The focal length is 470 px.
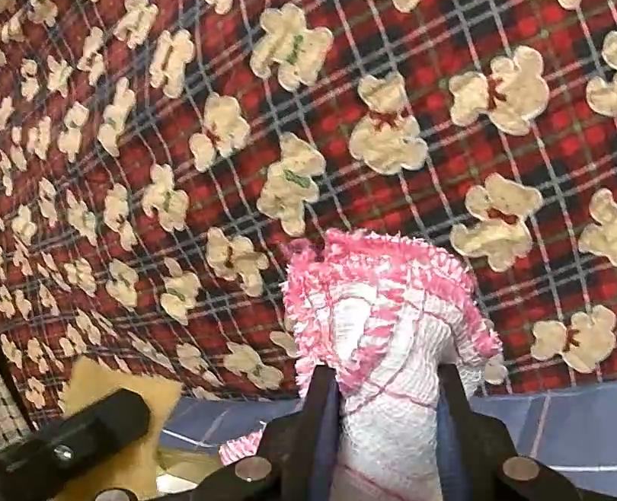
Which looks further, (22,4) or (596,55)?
(22,4)

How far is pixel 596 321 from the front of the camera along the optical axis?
0.313 metres

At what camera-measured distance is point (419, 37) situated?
29.9 cm

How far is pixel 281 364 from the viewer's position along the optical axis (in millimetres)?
481

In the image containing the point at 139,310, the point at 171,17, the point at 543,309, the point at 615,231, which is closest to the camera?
the point at 615,231

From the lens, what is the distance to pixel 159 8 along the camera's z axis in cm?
42.8

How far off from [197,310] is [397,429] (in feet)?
1.408

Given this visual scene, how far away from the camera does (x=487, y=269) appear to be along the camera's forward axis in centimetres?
33.8

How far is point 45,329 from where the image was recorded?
32.58 inches

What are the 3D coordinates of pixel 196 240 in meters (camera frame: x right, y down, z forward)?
(-0.113, -0.010, 0.463)

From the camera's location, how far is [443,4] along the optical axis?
0.927 ft

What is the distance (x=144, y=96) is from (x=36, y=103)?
0.295 metres

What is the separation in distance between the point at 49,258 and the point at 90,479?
0.617m

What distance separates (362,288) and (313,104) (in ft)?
0.881

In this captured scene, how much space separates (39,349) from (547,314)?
0.942 m

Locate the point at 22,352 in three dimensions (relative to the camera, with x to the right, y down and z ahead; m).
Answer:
(-0.653, 0.221, 0.895)

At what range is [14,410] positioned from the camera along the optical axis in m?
0.899

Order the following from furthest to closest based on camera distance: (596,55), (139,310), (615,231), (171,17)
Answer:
1. (139,310)
2. (171,17)
3. (615,231)
4. (596,55)

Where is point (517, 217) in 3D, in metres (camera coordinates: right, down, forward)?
(0.149, -0.024, 0.313)

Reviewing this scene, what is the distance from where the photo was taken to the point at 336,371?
10.9 centimetres

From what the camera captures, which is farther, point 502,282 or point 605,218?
point 502,282

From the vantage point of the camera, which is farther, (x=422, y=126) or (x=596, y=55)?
(x=422, y=126)
